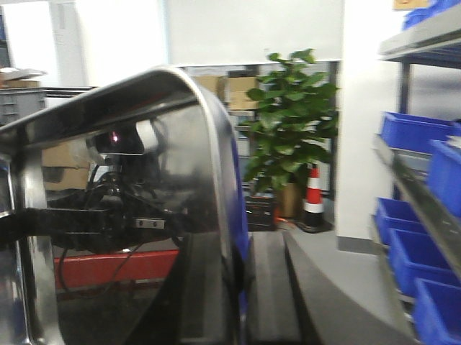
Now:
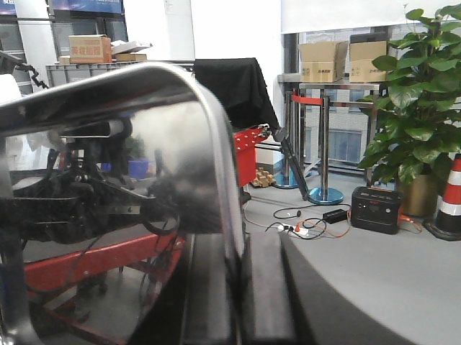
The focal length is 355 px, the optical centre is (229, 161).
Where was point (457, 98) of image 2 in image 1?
[309, 122]
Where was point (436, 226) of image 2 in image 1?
[304, 223]
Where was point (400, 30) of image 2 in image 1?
[265, 68]
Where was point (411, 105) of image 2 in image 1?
[276, 127]
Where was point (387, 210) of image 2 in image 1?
[267, 213]
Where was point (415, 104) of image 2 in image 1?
[279, 126]
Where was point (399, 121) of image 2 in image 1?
[270, 141]
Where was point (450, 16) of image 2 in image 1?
[300, 59]
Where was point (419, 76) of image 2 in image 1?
[280, 105]
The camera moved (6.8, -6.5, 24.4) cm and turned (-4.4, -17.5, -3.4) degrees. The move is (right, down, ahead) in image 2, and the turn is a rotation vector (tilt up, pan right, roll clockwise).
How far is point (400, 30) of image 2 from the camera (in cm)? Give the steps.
In image 1: (265, 68)
Lens distortion: small
With the camera's turn undone = (265, 68) rotated by (4.4, 17.5, 3.4) degrees = (391, 35)
Disparity in x = 391 - 400 = -9 px, too small to triangulate
Estimated depth ≈ 239.0 cm
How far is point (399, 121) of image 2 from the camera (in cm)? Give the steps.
In image 1: (270, 141)
Lens distortion: small
With the camera's turn undone = (270, 141) rotated by (4.4, 17.5, 3.4) degrees = (391, 116)
Disparity in x = 391 - 399 = -8 px, too small to triangulate
Estimated depth ≈ 211.4 cm
